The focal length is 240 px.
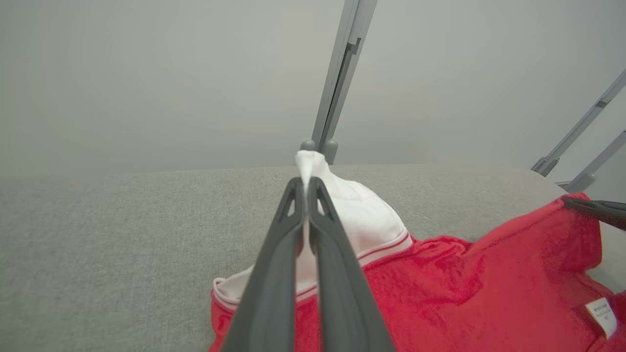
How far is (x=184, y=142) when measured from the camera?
542 mm

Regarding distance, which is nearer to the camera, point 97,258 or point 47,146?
point 97,258

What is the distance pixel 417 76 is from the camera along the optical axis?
58.9cm

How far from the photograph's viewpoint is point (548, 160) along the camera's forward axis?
3.178 feet

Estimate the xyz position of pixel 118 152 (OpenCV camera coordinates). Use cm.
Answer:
(-42.7, -3.8, 51.5)

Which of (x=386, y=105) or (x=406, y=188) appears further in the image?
(x=386, y=105)

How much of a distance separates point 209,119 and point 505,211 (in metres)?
0.576

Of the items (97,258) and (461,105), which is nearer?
(97,258)

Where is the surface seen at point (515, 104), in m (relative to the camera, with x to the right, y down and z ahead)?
(0.650, -0.208, 0.736)

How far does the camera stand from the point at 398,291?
0.210 m

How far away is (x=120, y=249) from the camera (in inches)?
7.90

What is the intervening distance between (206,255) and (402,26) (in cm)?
56.0

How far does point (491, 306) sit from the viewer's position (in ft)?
0.694

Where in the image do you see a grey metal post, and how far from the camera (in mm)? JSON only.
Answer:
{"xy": [338, 78], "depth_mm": 552}

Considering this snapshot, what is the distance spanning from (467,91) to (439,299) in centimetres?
64.8

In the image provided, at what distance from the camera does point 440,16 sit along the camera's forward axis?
506mm

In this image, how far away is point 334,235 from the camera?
7.4 cm
